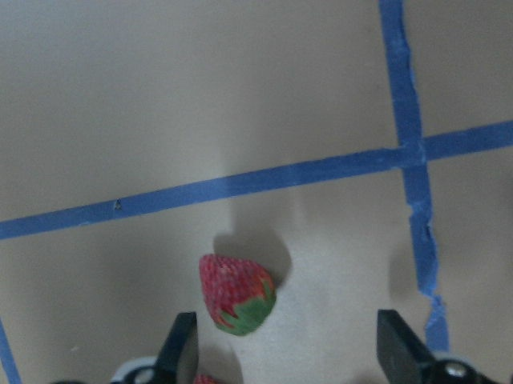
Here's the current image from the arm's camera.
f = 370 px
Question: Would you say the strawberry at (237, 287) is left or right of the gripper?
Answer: left

